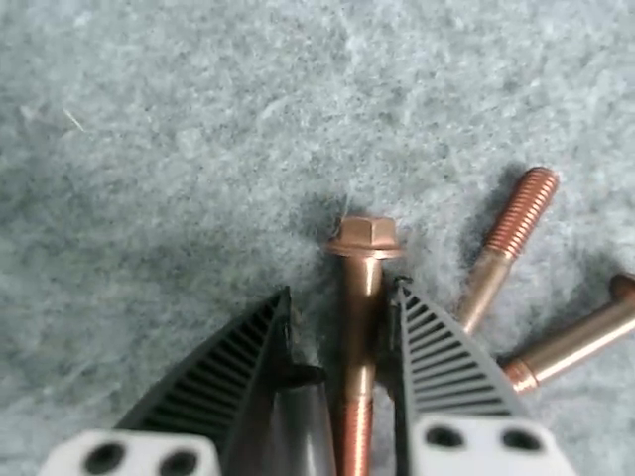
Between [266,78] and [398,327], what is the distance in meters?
0.068

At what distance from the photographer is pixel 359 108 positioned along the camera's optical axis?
0.113m

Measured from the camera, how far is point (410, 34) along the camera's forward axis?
0.114 metres

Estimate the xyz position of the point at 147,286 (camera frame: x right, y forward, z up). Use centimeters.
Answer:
(-4.2, 11.2, -1.1)

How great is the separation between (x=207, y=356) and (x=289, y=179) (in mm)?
46

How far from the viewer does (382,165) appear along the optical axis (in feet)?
0.374

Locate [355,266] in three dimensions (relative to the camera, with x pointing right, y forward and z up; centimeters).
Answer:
(0.9, 10.7, -0.6)

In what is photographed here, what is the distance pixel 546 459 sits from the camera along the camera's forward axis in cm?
6.7

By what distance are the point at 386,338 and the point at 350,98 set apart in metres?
0.061

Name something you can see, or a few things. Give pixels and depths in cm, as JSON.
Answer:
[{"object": "copper bolt", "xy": [364, 260], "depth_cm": 10.6}]

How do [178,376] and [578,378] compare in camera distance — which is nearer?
[178,376]

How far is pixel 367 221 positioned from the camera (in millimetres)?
104

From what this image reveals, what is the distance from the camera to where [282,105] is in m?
0.112

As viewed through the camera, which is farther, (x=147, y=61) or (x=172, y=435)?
(x=147, y=61)

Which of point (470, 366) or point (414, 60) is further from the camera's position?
point (414, 60)

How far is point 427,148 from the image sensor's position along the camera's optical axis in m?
0.115

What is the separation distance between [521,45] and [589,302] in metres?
0.069

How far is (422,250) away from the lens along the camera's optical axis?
4.54 inches
